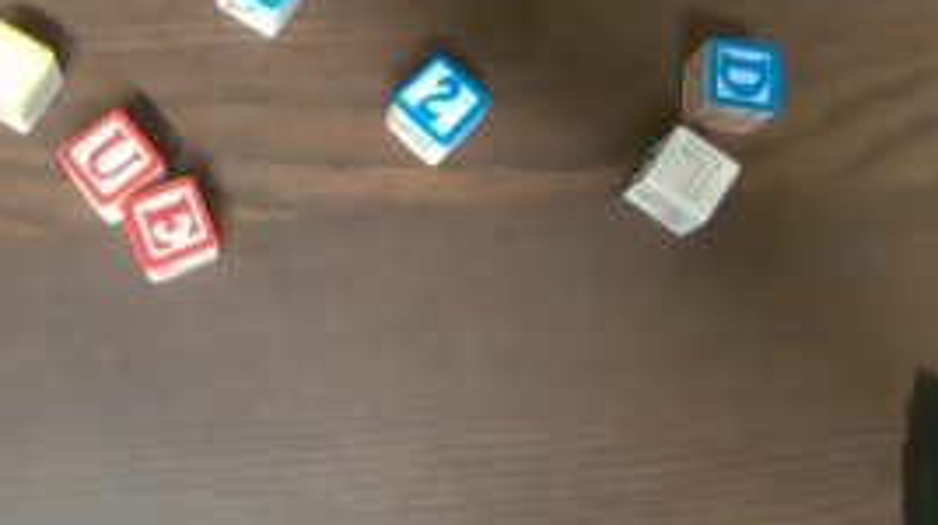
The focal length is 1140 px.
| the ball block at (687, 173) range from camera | 0.459 m. |
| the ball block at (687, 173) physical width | 0.035 m. |
